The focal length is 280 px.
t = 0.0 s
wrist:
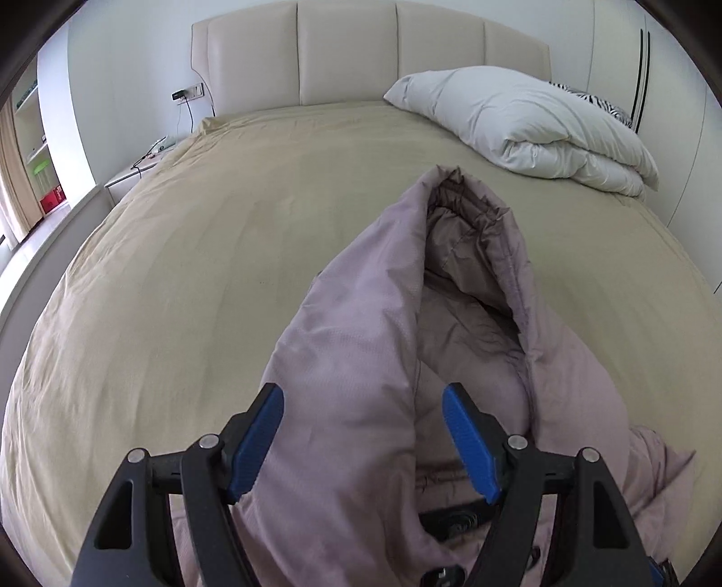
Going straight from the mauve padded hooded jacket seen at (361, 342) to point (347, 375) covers two centimetres.
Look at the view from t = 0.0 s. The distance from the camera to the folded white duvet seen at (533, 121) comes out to thirty-nine centimetres.
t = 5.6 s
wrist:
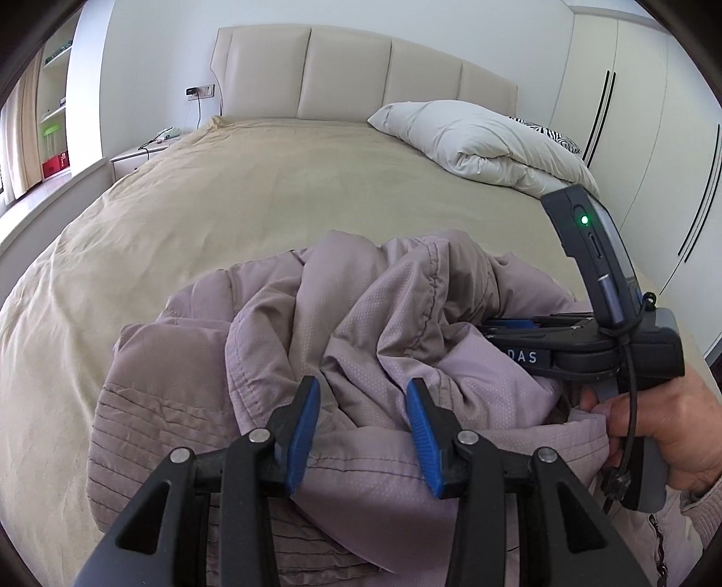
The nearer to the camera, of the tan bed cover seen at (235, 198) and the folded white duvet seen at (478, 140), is the tan bed cover.
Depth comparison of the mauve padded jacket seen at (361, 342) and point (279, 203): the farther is point (279, 203).
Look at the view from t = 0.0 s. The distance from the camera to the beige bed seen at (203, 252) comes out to thirty centimetres.
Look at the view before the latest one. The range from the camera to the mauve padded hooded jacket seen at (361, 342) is fourteen centimetres.
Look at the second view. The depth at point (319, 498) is eight centimetres.
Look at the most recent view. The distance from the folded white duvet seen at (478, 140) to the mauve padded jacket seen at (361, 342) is eighty centimetres.
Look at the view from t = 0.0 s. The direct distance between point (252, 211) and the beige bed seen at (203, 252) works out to ten centimetres.
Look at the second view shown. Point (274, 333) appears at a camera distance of thirteen centimetres.
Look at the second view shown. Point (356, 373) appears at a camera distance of thirteen centimetres.
